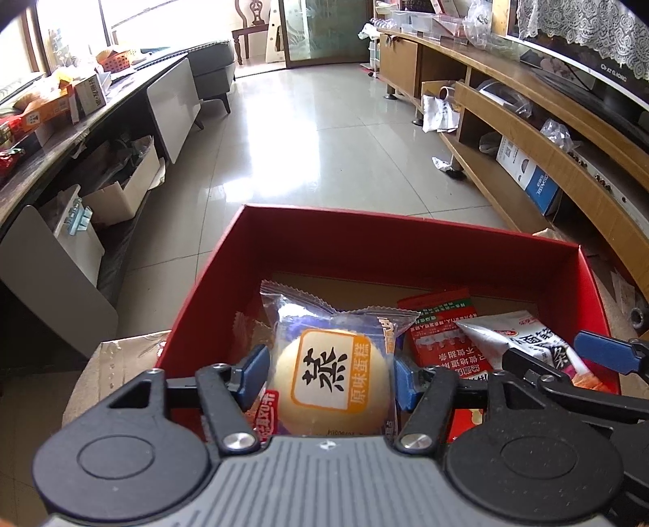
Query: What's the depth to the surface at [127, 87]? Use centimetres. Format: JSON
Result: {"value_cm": 56.0}
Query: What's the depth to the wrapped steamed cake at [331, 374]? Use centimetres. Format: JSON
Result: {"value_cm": 12.3}
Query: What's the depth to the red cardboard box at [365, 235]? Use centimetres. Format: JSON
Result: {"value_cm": 22.2}
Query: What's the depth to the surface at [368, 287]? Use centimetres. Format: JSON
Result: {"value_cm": 25.0}
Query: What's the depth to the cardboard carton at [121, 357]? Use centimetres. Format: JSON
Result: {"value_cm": 22.2}
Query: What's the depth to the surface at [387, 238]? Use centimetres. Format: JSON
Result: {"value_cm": 21.9}
